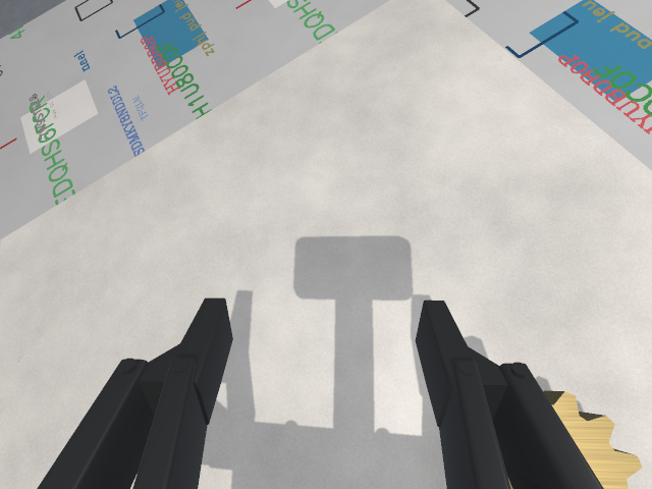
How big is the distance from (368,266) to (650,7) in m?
0.20

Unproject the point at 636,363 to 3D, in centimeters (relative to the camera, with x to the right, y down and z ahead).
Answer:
(11.6, 4.4, 14.0)

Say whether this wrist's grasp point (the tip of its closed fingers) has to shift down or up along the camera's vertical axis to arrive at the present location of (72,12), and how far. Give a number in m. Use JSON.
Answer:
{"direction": "up", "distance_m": 0.206}

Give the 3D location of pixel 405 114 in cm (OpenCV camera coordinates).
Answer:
(4.2, -6.8, 19.7)

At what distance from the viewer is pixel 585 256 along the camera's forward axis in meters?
0.16

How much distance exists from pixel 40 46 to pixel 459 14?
29.8 centimetres

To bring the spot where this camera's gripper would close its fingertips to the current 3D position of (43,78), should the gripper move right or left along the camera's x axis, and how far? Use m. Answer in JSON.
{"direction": "left", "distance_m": 0.200}

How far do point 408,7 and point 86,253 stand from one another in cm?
23.3

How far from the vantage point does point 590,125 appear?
0.18 m

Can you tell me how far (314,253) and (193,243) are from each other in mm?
65

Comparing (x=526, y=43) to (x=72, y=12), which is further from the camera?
(x=72, y=12)

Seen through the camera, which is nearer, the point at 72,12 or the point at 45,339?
the point at 45,339

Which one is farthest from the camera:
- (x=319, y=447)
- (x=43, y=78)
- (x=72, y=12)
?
(x=72, y=12)

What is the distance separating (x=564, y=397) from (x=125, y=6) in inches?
13.97

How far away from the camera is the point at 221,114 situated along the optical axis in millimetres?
222

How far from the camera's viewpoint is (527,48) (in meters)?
0.20

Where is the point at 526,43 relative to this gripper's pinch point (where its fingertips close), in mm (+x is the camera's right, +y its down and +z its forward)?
(107, -135, 59)

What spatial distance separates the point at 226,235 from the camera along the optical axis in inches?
7.57

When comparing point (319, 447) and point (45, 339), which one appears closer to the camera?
point (319, 447)

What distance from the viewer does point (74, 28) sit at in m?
0.28

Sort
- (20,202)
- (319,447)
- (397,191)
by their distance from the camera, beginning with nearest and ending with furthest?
1. (319,447)
2. (397,191)
3. (20,202)

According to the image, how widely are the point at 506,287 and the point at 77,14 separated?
13.81 inches

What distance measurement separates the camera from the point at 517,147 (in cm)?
17.9

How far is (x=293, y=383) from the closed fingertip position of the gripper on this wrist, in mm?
40

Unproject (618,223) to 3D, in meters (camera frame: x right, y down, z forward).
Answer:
(0.124, -0.009, 0.158)

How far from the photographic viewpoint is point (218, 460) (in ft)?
0.51

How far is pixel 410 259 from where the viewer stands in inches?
6.69
